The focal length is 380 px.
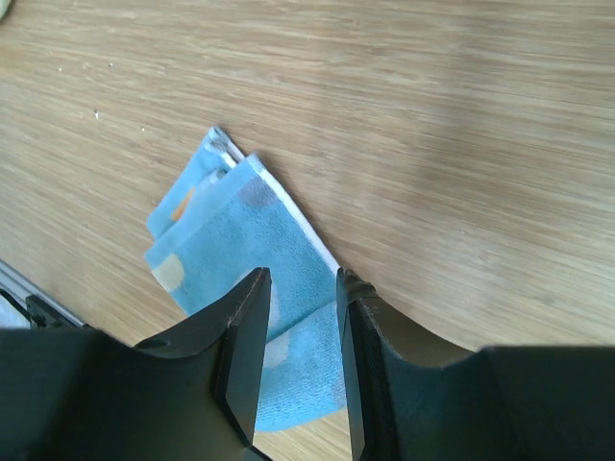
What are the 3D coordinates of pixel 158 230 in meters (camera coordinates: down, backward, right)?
(0.001, -0.323, -0.130)

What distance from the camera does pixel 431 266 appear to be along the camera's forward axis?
0.698 feet

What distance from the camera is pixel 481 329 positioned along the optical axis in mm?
207

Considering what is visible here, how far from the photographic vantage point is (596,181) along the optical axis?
0.16 metres

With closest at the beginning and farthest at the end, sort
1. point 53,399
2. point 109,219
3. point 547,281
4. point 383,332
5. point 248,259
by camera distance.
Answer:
1. point 53,399
2. point 383,332
3. point 547,281
4. point 248,259
5. point 109,219

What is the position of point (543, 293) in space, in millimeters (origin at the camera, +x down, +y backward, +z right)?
(32, -186, 117)

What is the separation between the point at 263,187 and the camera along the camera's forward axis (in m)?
0.25

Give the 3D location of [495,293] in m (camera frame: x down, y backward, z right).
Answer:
(0.034, -0.198, 0.099)

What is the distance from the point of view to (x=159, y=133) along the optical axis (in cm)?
30.2

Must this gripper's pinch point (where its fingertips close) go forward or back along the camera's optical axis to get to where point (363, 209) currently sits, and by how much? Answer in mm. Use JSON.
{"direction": "forward", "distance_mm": 76}

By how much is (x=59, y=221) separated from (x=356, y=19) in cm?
40.8

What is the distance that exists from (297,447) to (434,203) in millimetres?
244

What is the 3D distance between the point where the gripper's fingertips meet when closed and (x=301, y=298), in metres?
0.10

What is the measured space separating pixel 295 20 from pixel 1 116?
41.9 centimetres

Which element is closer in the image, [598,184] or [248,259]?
[598,184]

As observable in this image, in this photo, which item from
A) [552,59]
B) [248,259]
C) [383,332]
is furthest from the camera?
[248,259]

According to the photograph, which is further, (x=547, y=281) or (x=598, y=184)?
(x=547, y=281)

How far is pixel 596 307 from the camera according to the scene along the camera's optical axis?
0.576ft

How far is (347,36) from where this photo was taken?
0.20 m

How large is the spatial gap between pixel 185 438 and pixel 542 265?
183 millimetres

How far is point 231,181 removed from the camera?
26.1cm

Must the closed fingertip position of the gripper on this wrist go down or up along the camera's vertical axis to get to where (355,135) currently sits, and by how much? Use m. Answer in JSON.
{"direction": "up", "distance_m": 0.072}

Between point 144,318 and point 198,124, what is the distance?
22.5cm

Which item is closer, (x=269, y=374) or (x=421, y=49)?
(x=421, y=49)

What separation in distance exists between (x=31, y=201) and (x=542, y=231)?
535mm

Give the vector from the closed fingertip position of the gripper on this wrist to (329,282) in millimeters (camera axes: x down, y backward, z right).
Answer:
(16, -90, 16)

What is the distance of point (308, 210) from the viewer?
0.25 m
